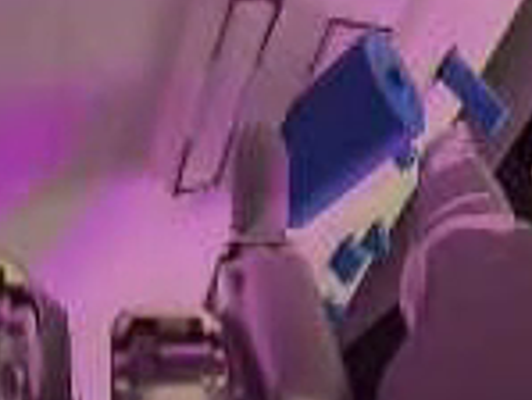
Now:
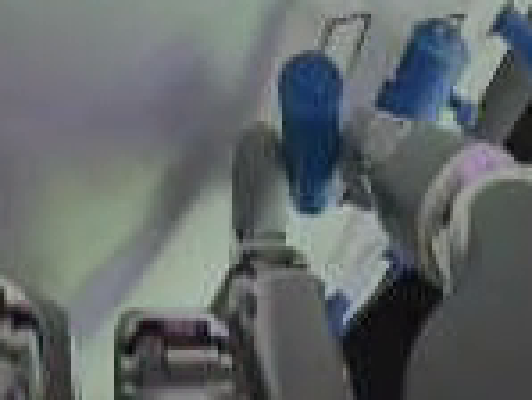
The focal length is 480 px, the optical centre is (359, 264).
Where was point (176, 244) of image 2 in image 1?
[88, 218]
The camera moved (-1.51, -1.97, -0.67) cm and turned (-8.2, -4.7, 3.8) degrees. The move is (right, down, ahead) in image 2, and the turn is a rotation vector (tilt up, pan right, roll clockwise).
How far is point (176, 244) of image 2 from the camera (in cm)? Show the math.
Same point in image 1: (88, 218)
Lens distortion: too large to triangulate
Estimated depth ≈ 13.9 cm
